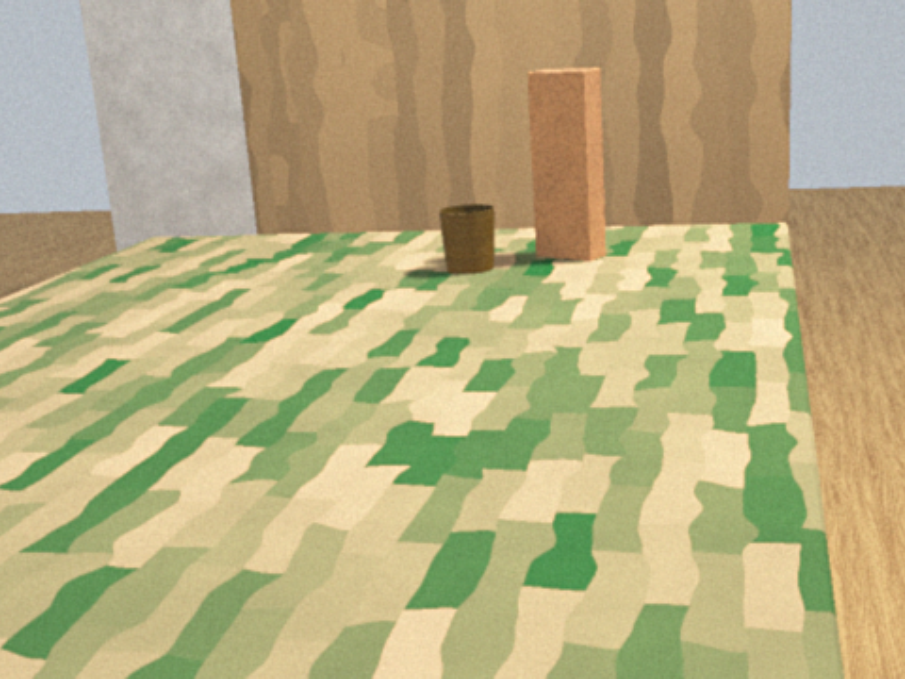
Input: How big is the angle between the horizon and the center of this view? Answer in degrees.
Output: 16 deg
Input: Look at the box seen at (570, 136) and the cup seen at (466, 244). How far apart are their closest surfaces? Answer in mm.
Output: 48 mm
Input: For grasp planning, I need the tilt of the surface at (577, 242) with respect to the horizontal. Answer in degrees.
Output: 90 deg
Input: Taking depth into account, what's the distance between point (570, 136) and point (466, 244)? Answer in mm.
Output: 135 mm
